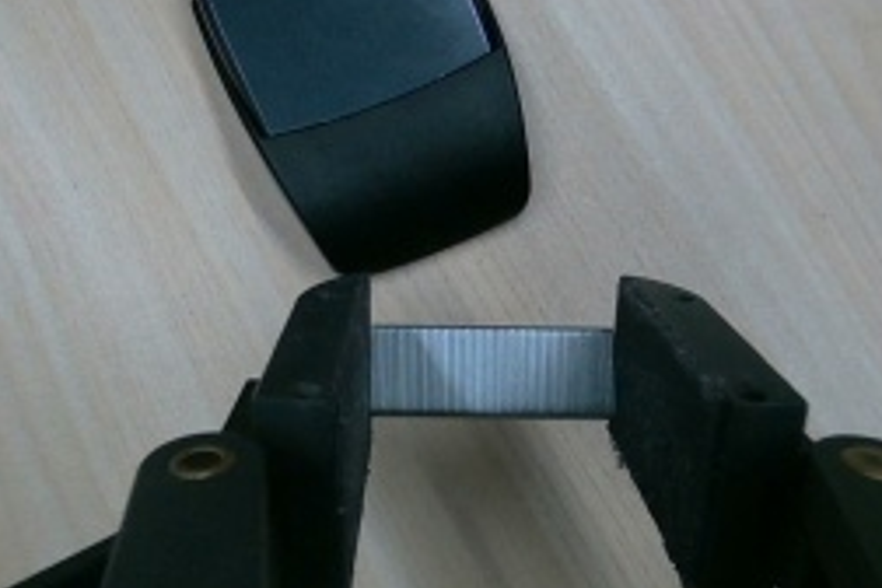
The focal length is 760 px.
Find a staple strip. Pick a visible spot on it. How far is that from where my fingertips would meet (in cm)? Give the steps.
Where the fingertips would meet: pixel (489, 334), depth ≈ 11.2 cm
Staple strip: pixel (491, 372), depth ≈ 9.9 cm
Ahead = object depth - fingertip depth = 9.9 - 11.2 = -1.3 cm
Right of the fingertips ≈ -0.1 cm
Down from the fingertips ≈ 0.4 cm
Straight-line distance = sqrt(ahead^2 + right^2 + down^2) = sqrt((-1.3)^2 + (-0.1)^2 + 0.4^2) = 1.4 cm
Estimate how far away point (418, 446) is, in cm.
13.6
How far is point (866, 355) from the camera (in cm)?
13.9
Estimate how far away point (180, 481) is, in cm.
6.5
